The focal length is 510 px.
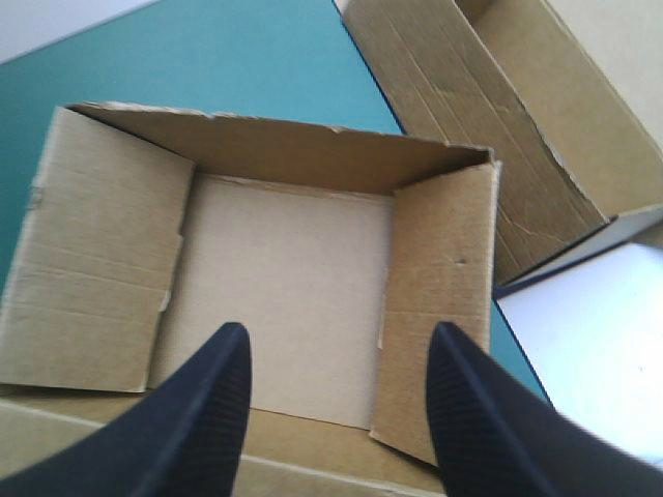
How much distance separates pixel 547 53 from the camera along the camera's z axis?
17.78 inches

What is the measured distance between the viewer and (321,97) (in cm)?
46.6

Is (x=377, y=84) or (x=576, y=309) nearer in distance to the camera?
(x=576, y=309)

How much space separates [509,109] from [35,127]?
1.333 ft

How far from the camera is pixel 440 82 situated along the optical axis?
394 mm

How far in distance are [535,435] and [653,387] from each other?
38.9 cm

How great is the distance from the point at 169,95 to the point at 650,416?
0.470 m

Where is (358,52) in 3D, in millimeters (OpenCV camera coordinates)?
(27, -163, 486)

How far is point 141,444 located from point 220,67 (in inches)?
17.60

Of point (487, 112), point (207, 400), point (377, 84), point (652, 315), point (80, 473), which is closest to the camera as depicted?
point (80, 473)

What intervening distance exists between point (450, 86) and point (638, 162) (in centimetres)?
16.0

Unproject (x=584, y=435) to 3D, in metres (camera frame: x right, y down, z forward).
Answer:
(0.037, 0.031, 0.075)

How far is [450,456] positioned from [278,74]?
423mm

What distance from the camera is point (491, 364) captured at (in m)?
0.097

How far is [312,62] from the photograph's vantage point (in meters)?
0.480

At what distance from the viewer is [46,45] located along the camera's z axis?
50.5 centimetres

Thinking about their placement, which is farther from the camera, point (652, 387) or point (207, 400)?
point (652, 387)

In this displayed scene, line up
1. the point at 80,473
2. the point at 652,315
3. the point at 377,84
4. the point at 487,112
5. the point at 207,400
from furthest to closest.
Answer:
the point at 377,84 → the point at 652,315 → the point at 487,112 → the point at 207,400 → the point at 80,473

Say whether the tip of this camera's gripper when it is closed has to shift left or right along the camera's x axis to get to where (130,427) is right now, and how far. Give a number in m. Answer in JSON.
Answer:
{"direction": "left", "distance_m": 0.031}

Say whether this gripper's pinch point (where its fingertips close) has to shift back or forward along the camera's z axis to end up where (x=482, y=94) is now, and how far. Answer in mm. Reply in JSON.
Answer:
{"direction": "forward", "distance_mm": 236}

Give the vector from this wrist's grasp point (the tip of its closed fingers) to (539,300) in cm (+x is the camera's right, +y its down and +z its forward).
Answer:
(16.7, 2.9, 29.2)

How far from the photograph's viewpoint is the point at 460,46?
0.365m

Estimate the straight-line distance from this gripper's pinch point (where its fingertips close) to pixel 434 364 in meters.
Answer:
0.024

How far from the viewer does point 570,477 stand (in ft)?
0.206

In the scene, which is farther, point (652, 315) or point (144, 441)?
point (652, 315)

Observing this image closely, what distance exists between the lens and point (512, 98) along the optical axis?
337mm

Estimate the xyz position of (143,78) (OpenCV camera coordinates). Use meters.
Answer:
(-0.173, -0.136, 0.478)
